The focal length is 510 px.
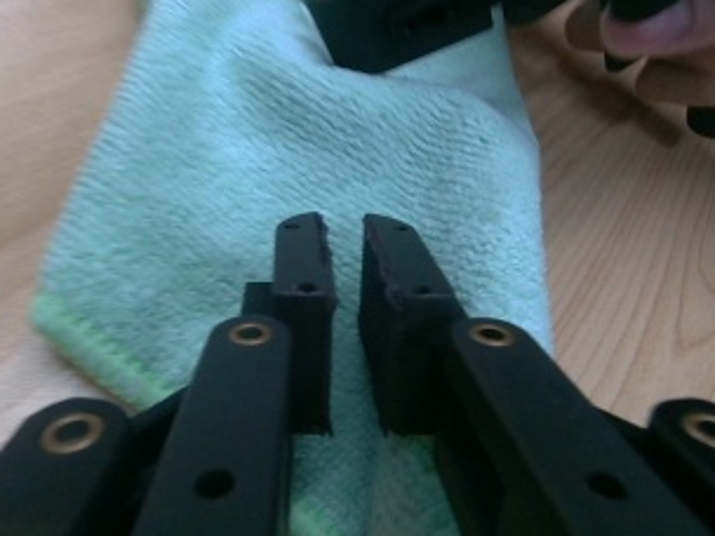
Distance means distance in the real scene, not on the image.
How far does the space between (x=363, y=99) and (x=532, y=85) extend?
0.101m

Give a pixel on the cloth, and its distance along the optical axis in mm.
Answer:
[281,125], 119 mm

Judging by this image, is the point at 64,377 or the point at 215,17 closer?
the point at 64,377

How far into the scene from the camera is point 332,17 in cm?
12.2

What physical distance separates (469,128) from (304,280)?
0.212ft

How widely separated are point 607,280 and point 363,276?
9.0 cm

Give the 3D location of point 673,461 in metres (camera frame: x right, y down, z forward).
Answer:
(0.035, 0.022, 0.060)

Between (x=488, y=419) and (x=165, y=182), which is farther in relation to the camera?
(x=165, y=182)

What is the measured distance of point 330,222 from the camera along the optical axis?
0.112 m

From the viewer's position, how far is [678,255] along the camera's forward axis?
172 millimetres

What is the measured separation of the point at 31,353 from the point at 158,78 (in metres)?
0.066

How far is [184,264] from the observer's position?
0.097m

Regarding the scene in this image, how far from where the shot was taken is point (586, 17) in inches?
7.47

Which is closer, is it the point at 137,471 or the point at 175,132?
the point at 137,471

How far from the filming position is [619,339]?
0.147m

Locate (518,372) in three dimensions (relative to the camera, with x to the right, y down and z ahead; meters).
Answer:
(0.020, 0.013, 0.068)

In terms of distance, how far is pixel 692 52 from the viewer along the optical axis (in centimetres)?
16.2

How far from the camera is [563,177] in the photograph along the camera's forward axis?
0.567 feet
